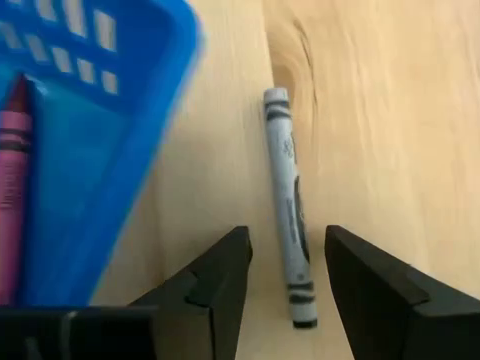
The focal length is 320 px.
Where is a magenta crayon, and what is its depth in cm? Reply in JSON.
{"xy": [6, 190], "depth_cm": 8.8}
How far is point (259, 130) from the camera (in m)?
0.103
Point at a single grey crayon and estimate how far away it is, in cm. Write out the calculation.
Pixel: (288, 215)
Opposite edges: (273, 88), (304, 327)
Size in pixels = √((304 − 273)² + (327 − 88)²) = 241 px
Physical size ≈ 7.4 cm
Depth = focal length × physical size ÷ size in pixels = 320 × 7.4 ÷ 241 = 9.8 cm
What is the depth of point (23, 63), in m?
0.095
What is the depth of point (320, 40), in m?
0.109
